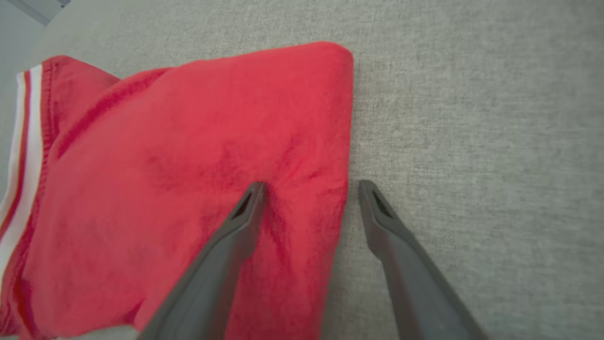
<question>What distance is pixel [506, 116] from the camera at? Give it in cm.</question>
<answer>9.0</answer>
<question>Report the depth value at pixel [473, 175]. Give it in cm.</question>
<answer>8.8</answer>
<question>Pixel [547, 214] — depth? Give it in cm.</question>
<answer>7.7</answer>
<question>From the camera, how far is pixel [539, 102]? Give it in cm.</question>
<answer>8.7</answer>
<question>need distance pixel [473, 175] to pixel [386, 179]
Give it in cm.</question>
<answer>3.2</answer>
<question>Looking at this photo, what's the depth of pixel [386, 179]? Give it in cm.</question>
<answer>9.7</answer>
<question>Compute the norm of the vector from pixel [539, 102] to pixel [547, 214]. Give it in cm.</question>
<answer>4.4</answer>
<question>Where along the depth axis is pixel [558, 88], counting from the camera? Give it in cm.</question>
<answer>8.6</answer>
